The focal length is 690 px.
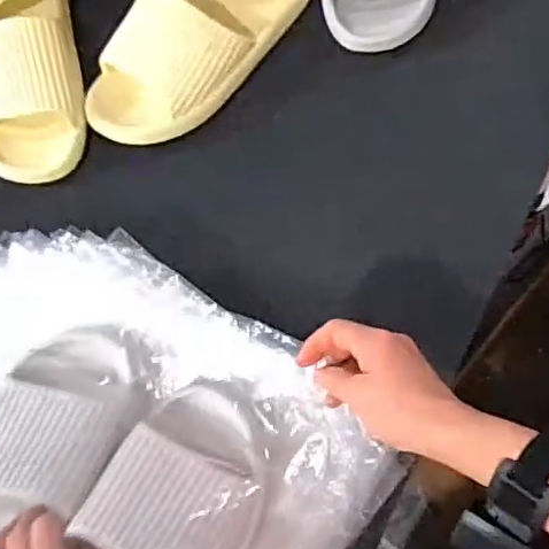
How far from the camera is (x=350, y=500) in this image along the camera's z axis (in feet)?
1.572

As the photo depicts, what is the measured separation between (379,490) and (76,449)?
0.215 m

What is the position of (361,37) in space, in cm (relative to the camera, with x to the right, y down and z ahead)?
(8.4, -22.0, 67.3)

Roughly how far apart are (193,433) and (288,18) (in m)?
0.412

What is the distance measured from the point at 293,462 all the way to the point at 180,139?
1.084ft

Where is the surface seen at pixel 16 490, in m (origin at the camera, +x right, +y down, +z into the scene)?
(-0.172, 0.147, 0.473)

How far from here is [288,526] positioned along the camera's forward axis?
483 millimetres

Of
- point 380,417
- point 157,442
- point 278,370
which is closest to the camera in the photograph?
point 380,417

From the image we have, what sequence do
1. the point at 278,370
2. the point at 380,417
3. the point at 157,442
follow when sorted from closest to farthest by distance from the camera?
the point at 380,417 < the point at 157,442 < the point at 278,370

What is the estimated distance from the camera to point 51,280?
0.546 meters

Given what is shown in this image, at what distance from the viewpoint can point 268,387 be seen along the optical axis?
20.94 inches

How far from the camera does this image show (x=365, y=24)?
2.218ft

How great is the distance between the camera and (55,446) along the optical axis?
19.44 inches

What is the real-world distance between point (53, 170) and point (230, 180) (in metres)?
0.159

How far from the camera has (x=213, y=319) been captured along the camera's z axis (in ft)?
1.733

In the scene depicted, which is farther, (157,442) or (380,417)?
(157,442)

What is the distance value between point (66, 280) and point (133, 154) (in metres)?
0.170

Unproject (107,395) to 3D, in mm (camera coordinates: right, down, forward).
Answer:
(-122, 91, 519)

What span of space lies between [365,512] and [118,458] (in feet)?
0.576

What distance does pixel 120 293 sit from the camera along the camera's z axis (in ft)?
1.764

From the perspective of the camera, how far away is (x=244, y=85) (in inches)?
26.75
